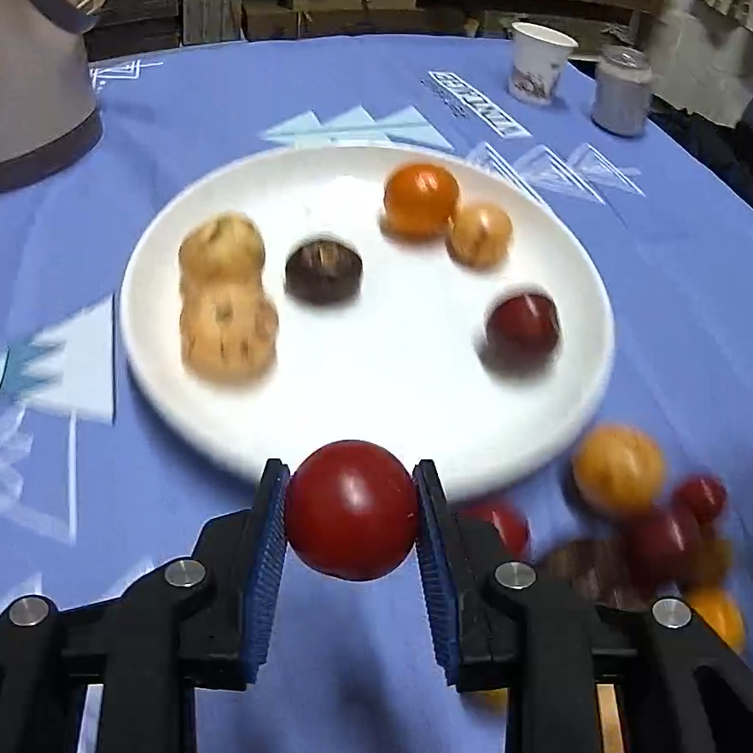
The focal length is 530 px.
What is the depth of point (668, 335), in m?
0.298
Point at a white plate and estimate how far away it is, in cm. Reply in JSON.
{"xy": [384, 367], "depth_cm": 26.0}
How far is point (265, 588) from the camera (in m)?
0.087
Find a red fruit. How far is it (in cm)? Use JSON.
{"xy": [702, 494], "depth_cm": 19.7}
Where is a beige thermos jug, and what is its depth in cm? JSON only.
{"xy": [0, 2], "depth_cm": 26.3}
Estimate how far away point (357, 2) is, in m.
1.208
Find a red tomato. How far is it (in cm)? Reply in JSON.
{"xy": [351, 517], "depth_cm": 10.1}
